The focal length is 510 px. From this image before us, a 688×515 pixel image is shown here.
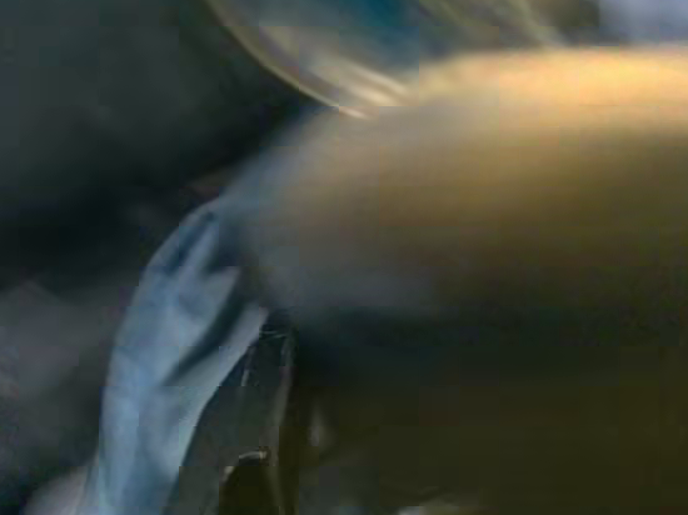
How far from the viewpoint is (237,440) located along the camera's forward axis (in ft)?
0.22

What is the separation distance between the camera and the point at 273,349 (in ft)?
0.27

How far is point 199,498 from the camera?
0.197 ft

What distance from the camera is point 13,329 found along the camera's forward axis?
0.26 meters

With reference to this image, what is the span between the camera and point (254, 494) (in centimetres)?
6.4

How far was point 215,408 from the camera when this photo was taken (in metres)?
0.07

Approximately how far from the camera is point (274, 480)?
0.07m

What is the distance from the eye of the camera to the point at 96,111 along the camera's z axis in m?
0.24

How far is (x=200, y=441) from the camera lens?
6.9 centimetres
